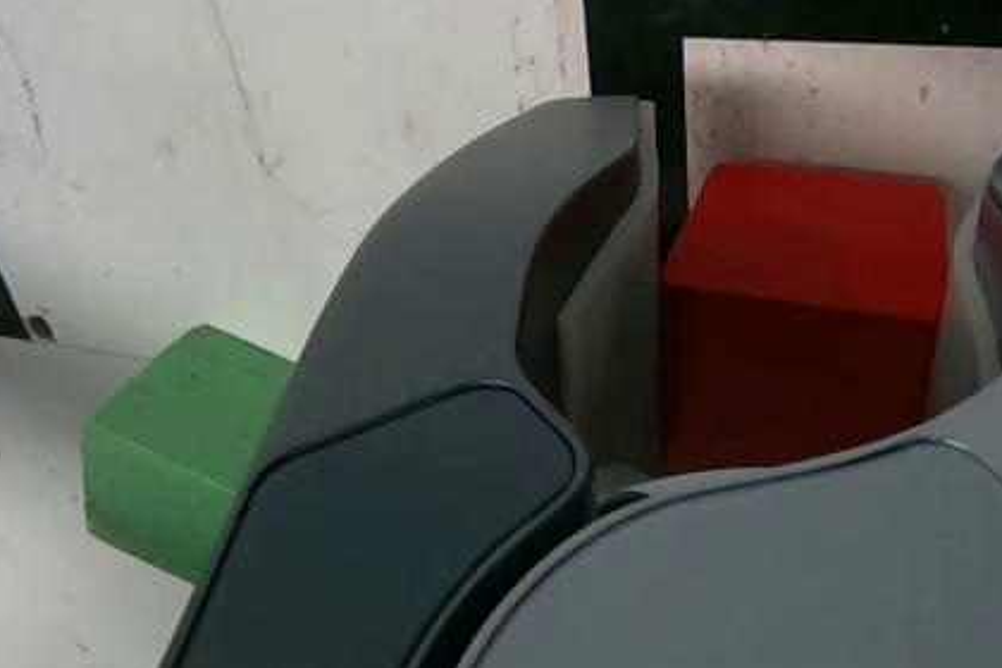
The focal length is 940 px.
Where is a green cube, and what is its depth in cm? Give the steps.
Position in the image: (189, 447)
Edges: (124, 553), (217, 330)
Size in pixels = √((217 - 124)² + (553 - 330)²) = 242 px
Physical size ≈ 5.5 cm
Distance = focal length × physical size / size in pixels = 940 × 5.5 / 242 = 21.4 cm
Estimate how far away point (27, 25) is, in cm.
20.4
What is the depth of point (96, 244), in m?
0.23
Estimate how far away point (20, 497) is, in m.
0.30
